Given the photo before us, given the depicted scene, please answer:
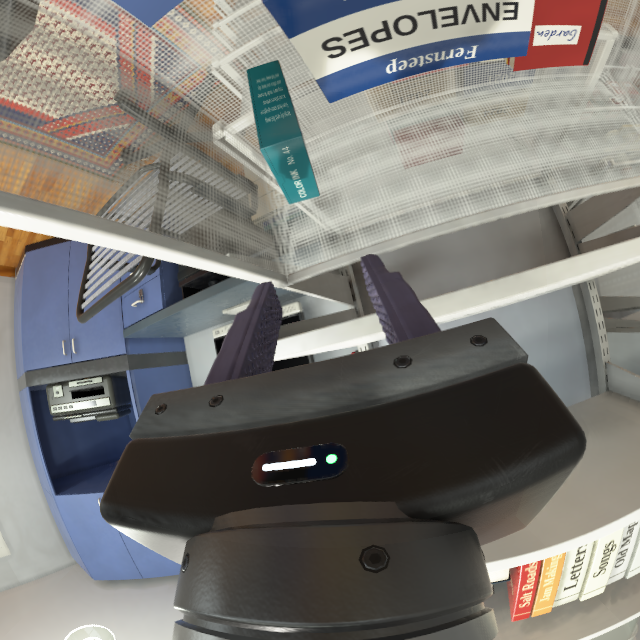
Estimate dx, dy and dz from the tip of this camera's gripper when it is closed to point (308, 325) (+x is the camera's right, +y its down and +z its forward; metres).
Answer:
(-0.017, 0.030, 0.234)

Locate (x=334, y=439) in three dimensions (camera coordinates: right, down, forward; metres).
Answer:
(0.003, 0.023, 0.053)

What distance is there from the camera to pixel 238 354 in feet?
0.373

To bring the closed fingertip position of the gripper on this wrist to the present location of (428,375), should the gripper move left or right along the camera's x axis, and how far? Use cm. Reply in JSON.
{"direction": "right", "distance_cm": 2.4}

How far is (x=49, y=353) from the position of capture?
1.183 meters

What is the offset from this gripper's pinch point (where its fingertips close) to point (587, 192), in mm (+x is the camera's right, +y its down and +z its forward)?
(286, -114, 10)

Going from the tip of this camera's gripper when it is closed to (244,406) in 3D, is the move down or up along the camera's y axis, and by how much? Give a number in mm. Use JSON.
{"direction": "down", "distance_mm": 44}

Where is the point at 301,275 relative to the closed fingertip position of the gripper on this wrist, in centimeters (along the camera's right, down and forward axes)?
(-2.1, -2.7, 13.5)

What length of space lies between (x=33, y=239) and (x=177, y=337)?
1.314 metres

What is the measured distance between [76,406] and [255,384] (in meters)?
1.878

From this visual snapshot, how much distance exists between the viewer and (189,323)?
57.93 inches

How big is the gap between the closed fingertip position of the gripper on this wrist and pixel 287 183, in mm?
98

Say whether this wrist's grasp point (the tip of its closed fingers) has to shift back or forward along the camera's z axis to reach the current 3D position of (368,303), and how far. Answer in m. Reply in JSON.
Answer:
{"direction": "forward", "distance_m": 0.560}

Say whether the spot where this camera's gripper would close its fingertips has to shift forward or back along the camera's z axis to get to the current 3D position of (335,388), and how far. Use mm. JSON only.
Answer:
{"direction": "back", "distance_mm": 117}

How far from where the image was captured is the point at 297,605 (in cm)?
2.2

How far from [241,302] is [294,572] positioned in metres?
1.344

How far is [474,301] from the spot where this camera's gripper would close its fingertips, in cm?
13.4

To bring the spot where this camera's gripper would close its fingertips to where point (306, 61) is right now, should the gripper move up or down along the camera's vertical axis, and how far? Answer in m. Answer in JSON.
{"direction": "up", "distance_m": 0.140}

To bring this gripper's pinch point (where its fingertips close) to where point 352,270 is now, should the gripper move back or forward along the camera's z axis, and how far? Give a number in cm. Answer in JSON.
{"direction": "forward", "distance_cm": 55.0}

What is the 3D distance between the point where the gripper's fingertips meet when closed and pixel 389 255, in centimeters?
58.9
